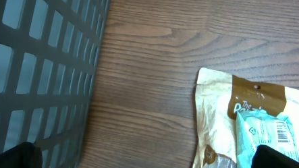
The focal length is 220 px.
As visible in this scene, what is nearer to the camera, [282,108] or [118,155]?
[282,108]

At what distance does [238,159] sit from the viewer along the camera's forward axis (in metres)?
0.25

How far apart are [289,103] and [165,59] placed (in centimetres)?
16.9

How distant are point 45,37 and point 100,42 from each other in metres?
0.15

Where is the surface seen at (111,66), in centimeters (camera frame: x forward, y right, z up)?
(32.3, -5.7, 2.6)

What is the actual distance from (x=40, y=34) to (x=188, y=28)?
22.0 cm

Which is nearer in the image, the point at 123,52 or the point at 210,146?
the point at 210,146

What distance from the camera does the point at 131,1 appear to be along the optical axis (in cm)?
32.6

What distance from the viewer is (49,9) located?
14.3 cm

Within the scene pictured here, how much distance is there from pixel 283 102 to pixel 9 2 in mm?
303

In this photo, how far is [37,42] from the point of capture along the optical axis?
0.451ft

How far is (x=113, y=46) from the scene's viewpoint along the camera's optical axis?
12.76 inches

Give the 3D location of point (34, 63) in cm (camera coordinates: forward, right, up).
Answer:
(13.9, -7.4, 1.4)

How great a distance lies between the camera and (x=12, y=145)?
0.13 m

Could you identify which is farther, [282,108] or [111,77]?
[111,77]

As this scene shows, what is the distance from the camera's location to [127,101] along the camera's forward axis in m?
0.32

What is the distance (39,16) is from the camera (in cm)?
13.3
